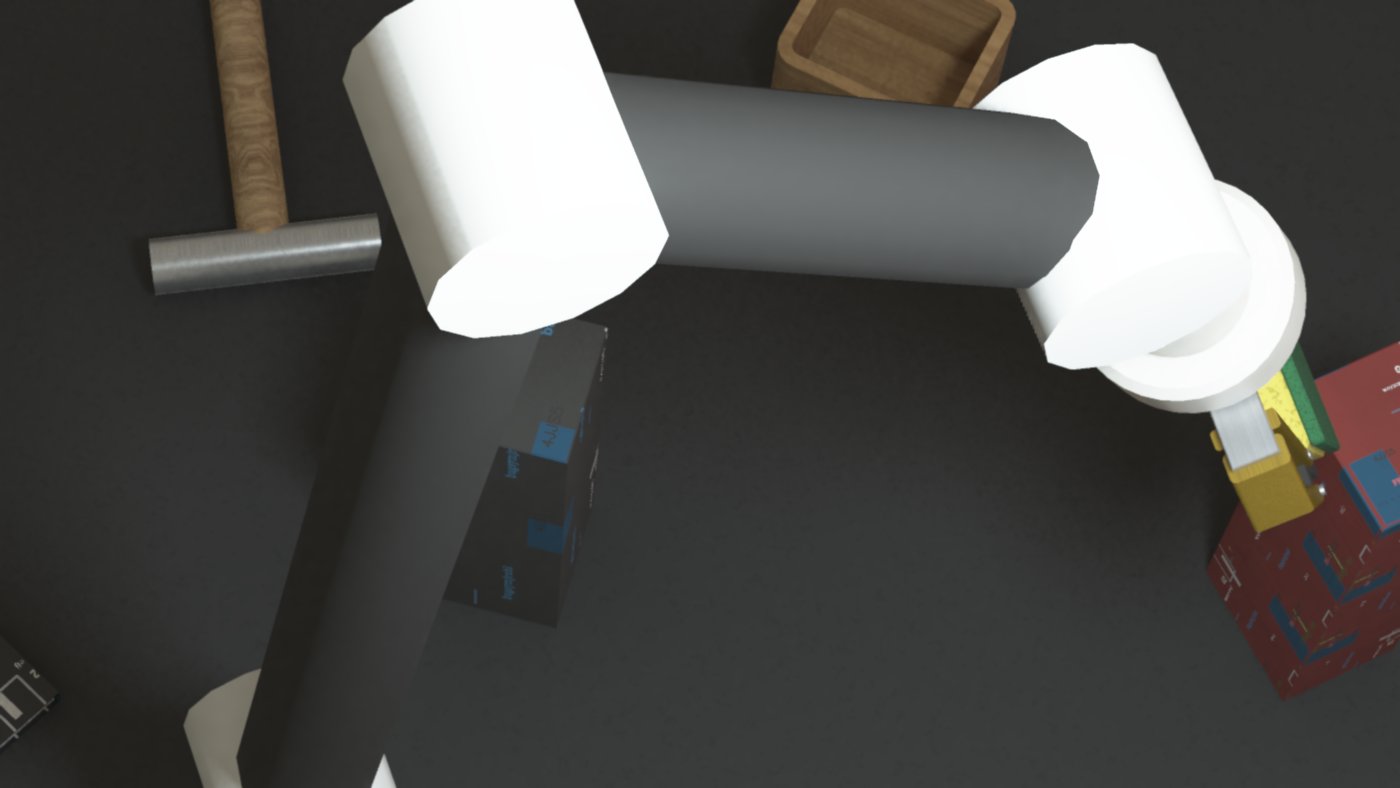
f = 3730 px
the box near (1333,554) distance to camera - 1.62 metres
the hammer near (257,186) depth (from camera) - 1.81 metres
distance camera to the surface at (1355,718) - 1.75 metres
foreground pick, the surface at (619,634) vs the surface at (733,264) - the surface at (733,264)
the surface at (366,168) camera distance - 1.84 metres
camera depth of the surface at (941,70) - 1.88 metres
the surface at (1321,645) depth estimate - 1.69 metres
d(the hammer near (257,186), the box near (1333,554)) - 0.55 metres
